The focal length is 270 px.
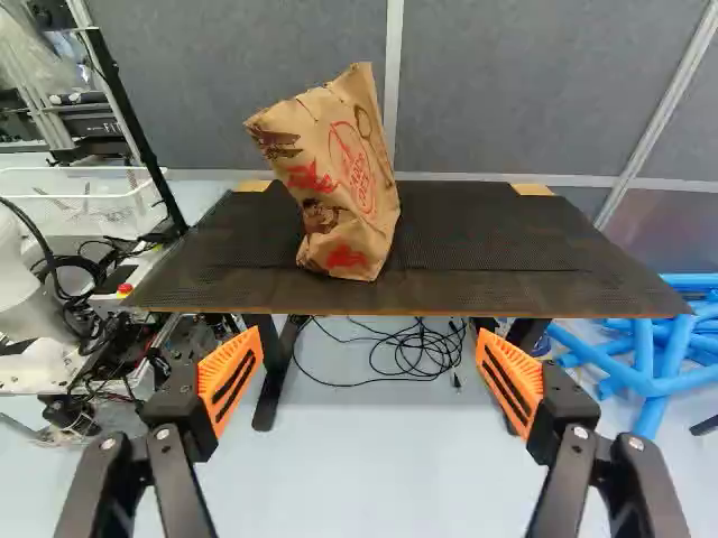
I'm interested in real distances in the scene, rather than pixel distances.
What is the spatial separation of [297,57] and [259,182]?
15.53 inches

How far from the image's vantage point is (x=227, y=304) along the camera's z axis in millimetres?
499

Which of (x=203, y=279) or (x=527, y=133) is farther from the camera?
(x=527, y=133)

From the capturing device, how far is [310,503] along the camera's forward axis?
78.1cm

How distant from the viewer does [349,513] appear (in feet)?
2.51

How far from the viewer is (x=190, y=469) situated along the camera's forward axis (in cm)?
9.2

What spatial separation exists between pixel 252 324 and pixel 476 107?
0.97m

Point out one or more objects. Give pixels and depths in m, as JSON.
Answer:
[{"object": "partition", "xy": [505, 90], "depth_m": 0.812}, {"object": "bag", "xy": [342, 186], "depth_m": 0.421}, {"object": "white basket", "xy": [77, 207], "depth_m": 0.650}, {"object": "table", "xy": [493, 241], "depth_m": 0.672}]

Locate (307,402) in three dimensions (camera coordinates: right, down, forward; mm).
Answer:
(-232, 469, 1008)

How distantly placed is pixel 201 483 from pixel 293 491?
0.29 m

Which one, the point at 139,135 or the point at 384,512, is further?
the point at 384,512

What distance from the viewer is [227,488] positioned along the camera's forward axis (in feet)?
2.64

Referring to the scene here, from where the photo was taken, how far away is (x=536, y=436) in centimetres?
11.6

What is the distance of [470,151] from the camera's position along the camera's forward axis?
0.93 m

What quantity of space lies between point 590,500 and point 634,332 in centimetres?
69.1

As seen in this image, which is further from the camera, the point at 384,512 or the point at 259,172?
the point at 259,172

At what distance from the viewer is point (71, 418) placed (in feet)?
2.60

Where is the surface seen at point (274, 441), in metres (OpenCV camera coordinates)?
(-0.325, 0.555, 0.908)
